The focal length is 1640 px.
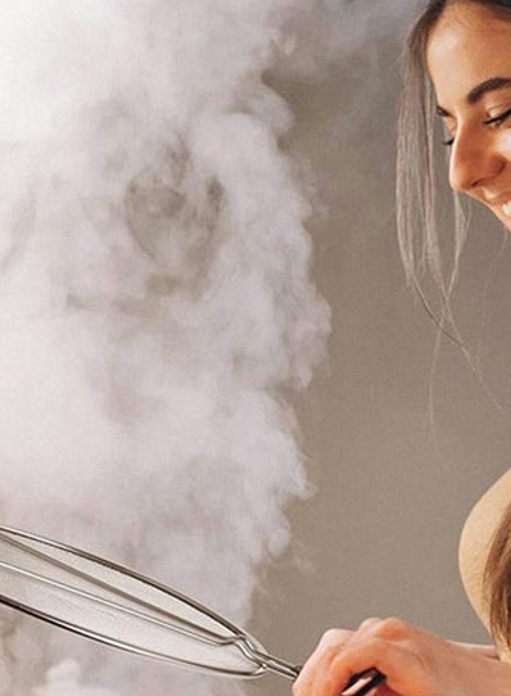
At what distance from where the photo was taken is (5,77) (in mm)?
1448

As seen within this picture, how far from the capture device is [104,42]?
1454 mm

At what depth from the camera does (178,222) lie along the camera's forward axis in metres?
1.50

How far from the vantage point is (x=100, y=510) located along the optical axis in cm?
150

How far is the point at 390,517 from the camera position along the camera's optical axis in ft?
4.80

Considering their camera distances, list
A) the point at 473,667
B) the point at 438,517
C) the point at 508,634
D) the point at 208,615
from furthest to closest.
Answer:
the point at 438,517 → the point at 208,615 → the point at 508,634 → the point at 473,667

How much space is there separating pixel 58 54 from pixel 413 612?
1.89 ft

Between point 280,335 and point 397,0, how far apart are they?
0.31 metres

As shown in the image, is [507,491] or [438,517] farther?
[438,517]

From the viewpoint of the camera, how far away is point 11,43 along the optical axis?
4.73 feet

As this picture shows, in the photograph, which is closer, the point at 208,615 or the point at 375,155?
the point at 208,615

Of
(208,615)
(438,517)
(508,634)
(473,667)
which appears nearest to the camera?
(473,667)

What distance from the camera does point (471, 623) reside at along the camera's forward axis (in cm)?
143

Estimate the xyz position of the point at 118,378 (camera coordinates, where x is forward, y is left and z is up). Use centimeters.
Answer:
(149, 12, -3)

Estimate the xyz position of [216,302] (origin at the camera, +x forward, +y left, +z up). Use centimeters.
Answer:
(149, 4, 4)

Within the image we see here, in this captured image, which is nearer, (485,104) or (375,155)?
(485,104)

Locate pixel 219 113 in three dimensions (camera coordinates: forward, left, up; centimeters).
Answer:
(149, 3, 21)

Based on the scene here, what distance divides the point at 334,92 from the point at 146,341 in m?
0.28

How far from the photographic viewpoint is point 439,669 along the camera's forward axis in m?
0.75

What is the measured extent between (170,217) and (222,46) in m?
0.16

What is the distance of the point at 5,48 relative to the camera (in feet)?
4.73

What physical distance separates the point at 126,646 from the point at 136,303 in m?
0.48

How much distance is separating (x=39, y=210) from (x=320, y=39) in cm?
29
